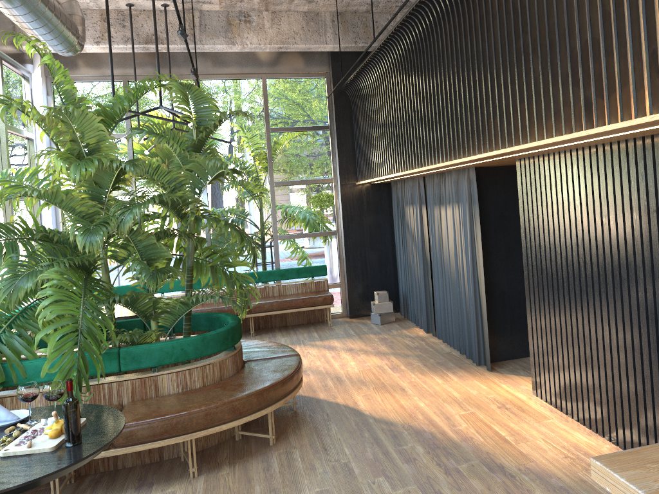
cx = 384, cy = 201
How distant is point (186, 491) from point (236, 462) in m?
0.42

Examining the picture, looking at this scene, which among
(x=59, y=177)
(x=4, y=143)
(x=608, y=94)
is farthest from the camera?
(x=4, y=143)

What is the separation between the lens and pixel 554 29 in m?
3.36

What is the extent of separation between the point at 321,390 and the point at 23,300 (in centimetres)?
262

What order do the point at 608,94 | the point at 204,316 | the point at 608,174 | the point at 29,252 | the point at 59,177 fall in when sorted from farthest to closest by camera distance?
the point at 204,316 > the point at 59,177 > the point at 29,252 > the point at 608,174 > the point at 608,94

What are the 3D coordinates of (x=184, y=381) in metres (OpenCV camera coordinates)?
(-1.47, 1.33, 4.21)

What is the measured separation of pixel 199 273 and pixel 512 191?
326 centimetres

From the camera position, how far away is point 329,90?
8819mm

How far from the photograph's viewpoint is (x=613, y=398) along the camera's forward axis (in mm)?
3827

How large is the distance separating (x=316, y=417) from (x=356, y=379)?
982 millimetres

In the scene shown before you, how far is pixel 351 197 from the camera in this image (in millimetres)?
8705

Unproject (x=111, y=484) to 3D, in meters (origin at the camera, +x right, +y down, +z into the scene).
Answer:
(-1.82, 1.89, 3.82)

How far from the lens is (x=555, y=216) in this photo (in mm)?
4357

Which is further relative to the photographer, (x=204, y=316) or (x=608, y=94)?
(x=204, y=316)

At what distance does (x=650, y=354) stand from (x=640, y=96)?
1.68 meters

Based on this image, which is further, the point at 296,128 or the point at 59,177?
the point at 296,128

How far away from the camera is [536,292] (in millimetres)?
4722

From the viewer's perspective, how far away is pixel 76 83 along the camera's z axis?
797 centimetres

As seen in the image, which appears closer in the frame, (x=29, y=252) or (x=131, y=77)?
(x=29, y=252)

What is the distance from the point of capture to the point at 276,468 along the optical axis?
3.87 m

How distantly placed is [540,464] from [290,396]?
1880 mm

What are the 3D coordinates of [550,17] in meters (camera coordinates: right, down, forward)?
(0.98, -1.08, 3.36)

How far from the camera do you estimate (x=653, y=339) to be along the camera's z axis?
3412 millimetres
